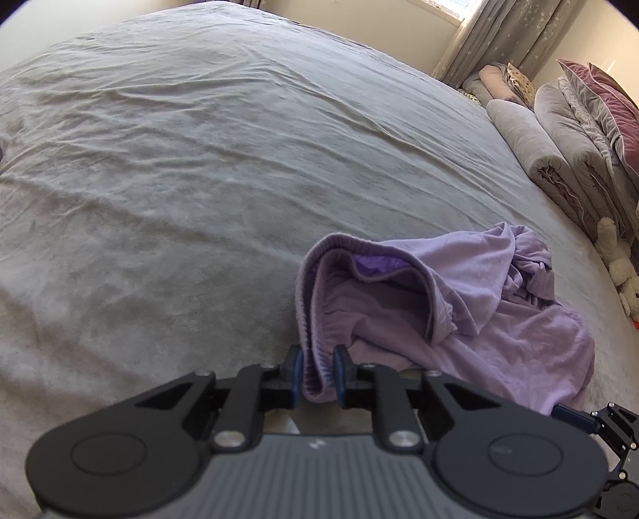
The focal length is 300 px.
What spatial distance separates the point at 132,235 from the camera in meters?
0.174

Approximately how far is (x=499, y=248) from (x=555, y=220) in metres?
0.466

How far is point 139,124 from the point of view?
0.247 metres

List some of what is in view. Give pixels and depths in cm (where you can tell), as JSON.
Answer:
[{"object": "grey bed", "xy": [200, 160], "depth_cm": 24.3}, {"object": "crumpled lilac garment", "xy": [499, 319], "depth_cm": 25.4}, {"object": "plush toy", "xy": [619, 260]}]

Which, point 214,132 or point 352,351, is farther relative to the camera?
point 214,132

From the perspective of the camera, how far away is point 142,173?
0.212m

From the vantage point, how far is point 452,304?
21.8 centimetres

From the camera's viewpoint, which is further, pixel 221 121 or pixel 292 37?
pixel 292 37

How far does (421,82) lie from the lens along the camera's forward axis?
0.859 meters

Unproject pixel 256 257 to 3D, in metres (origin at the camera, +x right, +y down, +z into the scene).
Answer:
(-0.042, -0.016, 0.200)

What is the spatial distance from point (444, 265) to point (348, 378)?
0.631ft

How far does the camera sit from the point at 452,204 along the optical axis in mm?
356

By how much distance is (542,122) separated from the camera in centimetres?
73.4

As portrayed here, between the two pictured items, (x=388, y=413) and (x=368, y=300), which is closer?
(x=388, y=413)

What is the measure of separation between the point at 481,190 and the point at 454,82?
2057 millimetres

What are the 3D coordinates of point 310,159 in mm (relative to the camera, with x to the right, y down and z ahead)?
(-8, -129, 298)

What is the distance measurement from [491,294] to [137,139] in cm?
37.8

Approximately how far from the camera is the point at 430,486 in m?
0.045
